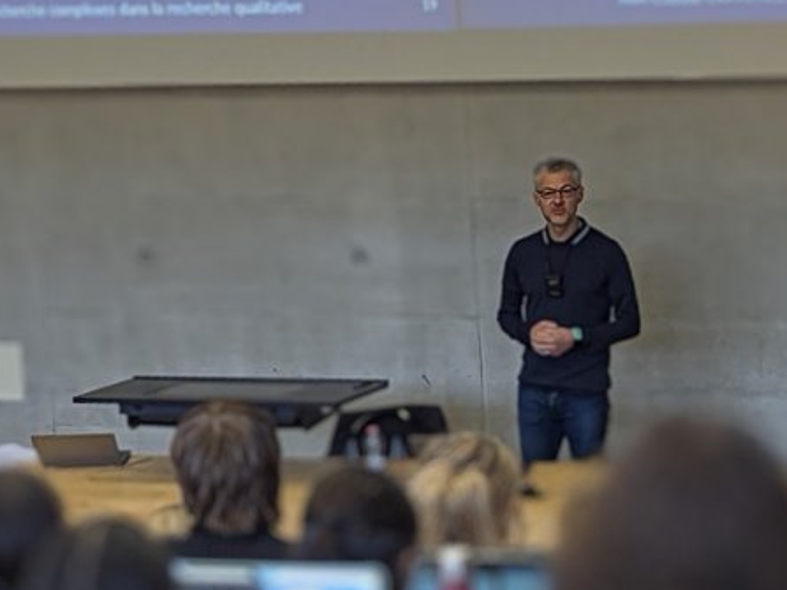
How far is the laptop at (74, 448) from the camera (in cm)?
602.0
